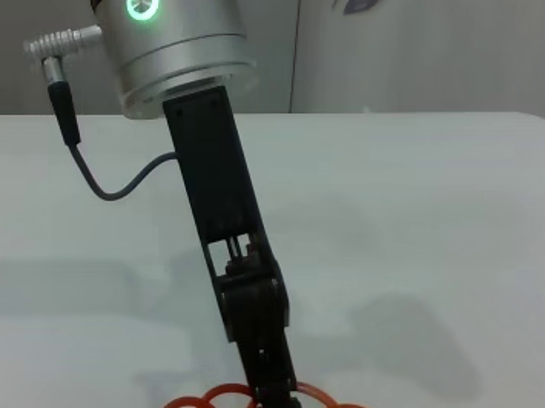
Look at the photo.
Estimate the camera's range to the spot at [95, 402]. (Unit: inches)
15.4
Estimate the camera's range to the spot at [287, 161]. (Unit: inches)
25.0
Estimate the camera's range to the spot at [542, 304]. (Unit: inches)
19.9
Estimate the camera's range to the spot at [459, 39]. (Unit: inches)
36.6
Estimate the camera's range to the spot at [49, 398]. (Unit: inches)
15.4
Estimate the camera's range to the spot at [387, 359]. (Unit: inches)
17.5
